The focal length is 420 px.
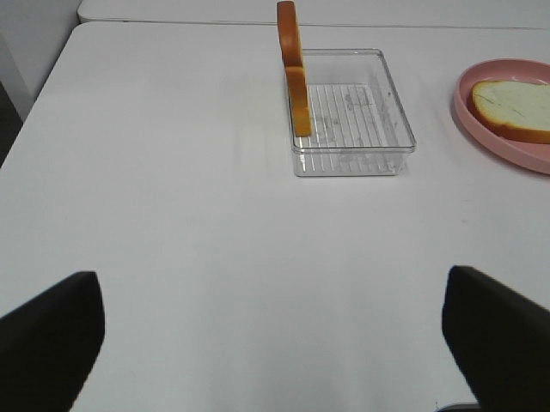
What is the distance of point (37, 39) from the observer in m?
0.57

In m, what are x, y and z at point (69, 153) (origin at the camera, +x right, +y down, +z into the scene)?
(-0.235, -0.039, 0.493)

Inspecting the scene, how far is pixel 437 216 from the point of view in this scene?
17.81 inches

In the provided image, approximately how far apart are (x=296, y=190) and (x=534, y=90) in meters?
0.36

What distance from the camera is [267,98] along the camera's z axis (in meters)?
0.57

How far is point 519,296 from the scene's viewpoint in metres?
0.10

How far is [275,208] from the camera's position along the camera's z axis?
0.45m

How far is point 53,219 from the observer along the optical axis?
43.2cm

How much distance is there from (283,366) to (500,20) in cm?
68.9

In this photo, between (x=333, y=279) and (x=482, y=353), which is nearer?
(x=482, y=353)

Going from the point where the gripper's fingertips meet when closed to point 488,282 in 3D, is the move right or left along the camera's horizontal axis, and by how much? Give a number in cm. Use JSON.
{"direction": "right", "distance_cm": 5.3}

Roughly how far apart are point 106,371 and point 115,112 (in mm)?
322

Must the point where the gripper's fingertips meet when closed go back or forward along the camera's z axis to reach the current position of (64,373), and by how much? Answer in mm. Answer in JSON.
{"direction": "back", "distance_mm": 21}

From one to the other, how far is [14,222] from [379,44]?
554mm

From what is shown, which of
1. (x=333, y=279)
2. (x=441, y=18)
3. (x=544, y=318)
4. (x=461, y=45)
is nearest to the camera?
(x=544, y=318)

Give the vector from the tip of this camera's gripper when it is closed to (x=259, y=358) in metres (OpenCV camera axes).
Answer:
(-0.011, 0.109, 0.229)

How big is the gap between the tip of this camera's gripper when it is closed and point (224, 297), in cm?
27.5

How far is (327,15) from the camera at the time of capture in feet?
2.37

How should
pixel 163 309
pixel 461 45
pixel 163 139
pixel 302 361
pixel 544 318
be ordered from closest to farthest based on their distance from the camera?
pixel 544 318
pixel 302 361
pixel 163 309
pixel 163 139
pixel 461 45

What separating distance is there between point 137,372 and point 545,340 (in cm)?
32.6

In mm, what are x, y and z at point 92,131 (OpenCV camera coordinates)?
(-219, -67, 518)

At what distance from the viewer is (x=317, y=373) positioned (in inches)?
13.52

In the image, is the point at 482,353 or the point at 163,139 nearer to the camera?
the point at 482,353

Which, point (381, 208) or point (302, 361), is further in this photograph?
point (381, 208)

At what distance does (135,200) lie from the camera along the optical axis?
0.45 m

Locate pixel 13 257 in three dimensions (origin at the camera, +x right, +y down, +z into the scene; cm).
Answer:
(-24.4, 6.6, 40.2)

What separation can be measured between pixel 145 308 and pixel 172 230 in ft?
0.27
